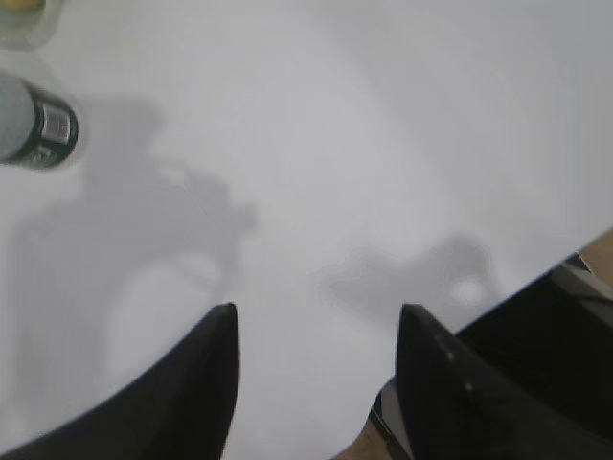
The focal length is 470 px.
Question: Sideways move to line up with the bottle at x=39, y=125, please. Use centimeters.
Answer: Left by 17.1 cm.

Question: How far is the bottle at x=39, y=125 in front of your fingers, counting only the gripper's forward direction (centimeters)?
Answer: 19.6 cm.

